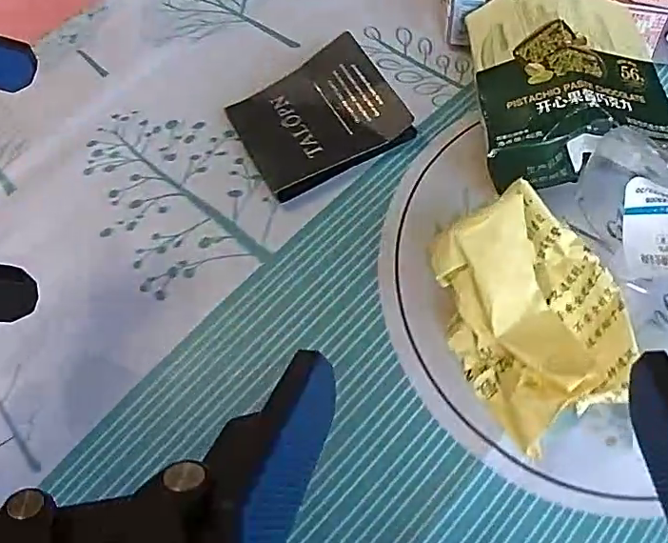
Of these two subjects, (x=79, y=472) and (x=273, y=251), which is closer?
(x=79, y=472)

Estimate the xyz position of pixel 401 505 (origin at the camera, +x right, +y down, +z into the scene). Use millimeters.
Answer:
(19, 78, 184)

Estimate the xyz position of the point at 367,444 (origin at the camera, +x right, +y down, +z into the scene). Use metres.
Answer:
(0.010, 0.059, 0.195)

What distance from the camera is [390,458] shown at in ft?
0.631

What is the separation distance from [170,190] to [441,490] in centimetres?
17.0

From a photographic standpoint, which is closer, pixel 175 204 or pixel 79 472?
pixel 79 472

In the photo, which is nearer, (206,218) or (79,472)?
(79,472)

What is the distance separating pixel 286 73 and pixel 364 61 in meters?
0.051

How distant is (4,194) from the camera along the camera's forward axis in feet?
0.888

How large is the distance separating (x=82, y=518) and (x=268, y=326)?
14.2 centimetres

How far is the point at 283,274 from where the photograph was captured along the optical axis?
23.2cm

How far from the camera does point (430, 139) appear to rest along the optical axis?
261mm

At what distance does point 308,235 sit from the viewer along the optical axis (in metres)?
0.241

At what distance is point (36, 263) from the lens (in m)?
0.247

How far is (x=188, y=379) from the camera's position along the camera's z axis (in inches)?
8.43

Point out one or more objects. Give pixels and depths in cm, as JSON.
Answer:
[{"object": "flat black box", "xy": [321, 116], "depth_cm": 26.0}, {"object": "green chocolate box", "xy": [561, 78], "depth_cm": 21.8}, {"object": "crumpled yellow wrapper", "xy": [533, 307], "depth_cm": 17.3}]

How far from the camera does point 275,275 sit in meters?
0.233

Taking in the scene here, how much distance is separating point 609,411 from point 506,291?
0.065 metres
